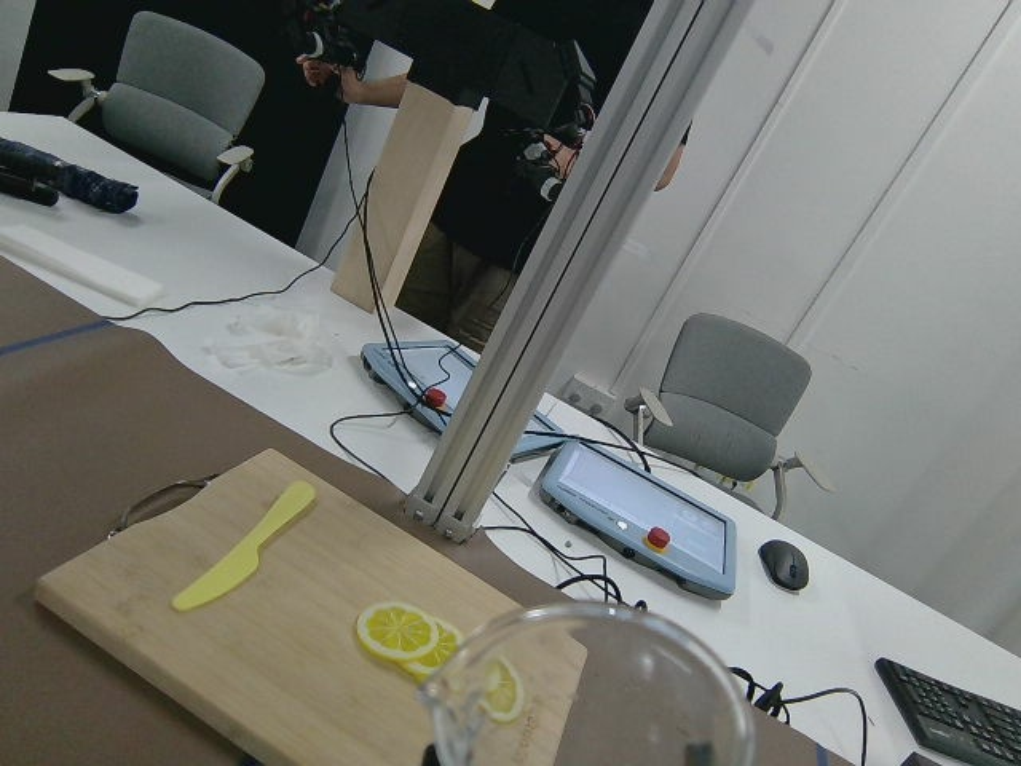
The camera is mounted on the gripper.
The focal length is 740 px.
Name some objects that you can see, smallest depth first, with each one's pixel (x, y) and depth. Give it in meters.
lemon slice: [503, 701], 0.180 m
wooden cutting board: [276, 664], 0.468 m
aluminum profile post: [680, 45], 0.519 m
yellow plastic knife: [241, 562], 0.524 m
lemon slice: [391, 631], 0.526 m
lemon slice: [450, 639], 0.539 m
black keyboard: [975, 730], 0.975 m
crumpled white tissue: [287, 342], 1.060 m
black computer mouse: [782, 560], 1.144 m
gray office chair: [728, 390], 2.163 m
gray office chair: [181, 96], 2.412 m

